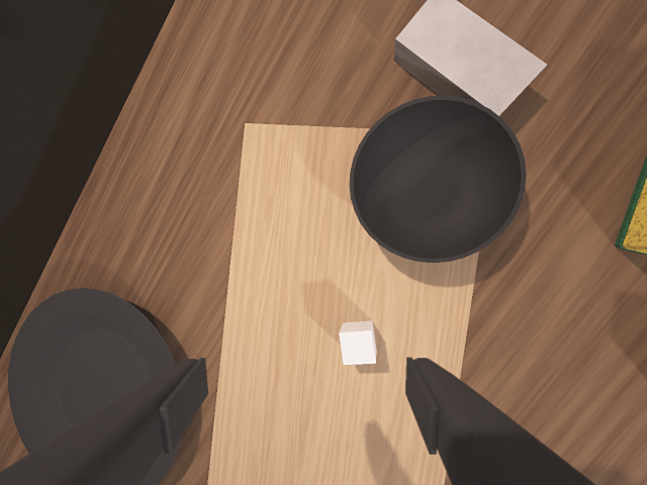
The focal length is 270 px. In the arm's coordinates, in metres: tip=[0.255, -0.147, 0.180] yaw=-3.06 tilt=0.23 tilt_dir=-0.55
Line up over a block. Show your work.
Block: pixel (358, 343)
Going straight down, the gripper lands at: (347, 296)
Gap right in the picture ≈ 0.012 m
Gap up in the picture ≈ -0.031 m
Picture right, in the arm's axes = (cos(yaw), sin(yaw)) = (cos(-3.06), sin(-3.06)) = (-0.997, -0.082)
Picture up, in the arm's axes = (-sin(yaw), cos(yaw)) = (0.082, -0.997)
Move = gap right × picture right + gap up × picture up = 0.012 × (-0.997, -0.082) + (-0.031) × (0.082, -0.997) = (-0.015, 0.030) m
Goal = tip + move = (0.255, -0.147) + (-0.015, 0.030) = (0.240, -0.117) m
Distance to move = √((-0.015)² + 0.030²) = 0.034 m
Lined up before the move (within 0.02 m)? 0.034 ≥ 0.02, so no
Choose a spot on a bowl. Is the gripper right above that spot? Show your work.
Bowl: pixel (437, 179)
Going straight down, the gripper lands at: (347, 296)
Gap right in the picture ≈ 0.076 m
Gap up in the picture ≈ 0.100 m
Picture right, in the arm's axes = (cos(yaw), sin(yaw)) = (cos(-3.06), sin(-3.06)) = (-0.997, -0.082)
Picture up, in the arm's axes = (-sin(yaw), cos(yaw)) = (0.082, -0.997)
Move = gap right × picture right + gap up × picture up = 0.076 × (-0.997, -0.082) + 0.100 × (0.082, -0.997) = (-0.068, -0.106) m
Goal = tip + move = (0.255, -0.147) + (-0.068, -0.106) = (0.187, -0.253) m
Distance to move = √((-0.068)² + (-0.106)²) = 0.126 m
Lined up (within 0.02 m)? 0.126 ≥ 0.02, so no
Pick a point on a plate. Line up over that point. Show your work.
Plate: pixel (81, 364)
Going straight down, the gripper lands at: (347, 296)
Gap right in the picture ≈ -0.301 m
Gap up in the picture ≈ -0.085 m
Picture right, in the arm's axes = (cos(yaw), sin(yaw)) = (cos(-3.06), sin(-3.06)) = (-0.997, -0.082)
Picture up, in the arm's axes = (-sin(yaw), cos(yaw)) = (0.082, -0.997)
Move = gap right × picture right + gap up × picture up = -0.301 × (-0.997, -0.082) + (-0.085) × (0.082, -0.997) = (0.293, 0.109) m
Goal = tip + move = (0.255, -0.147) + (0.293, 0.109) = (0.548, -0.038) m
Distance to move = √(0.293² + 0.109²) = 0.313 m
Lined up before the move (within 0.02 m)? 0.313 ≥ 0.02, so no
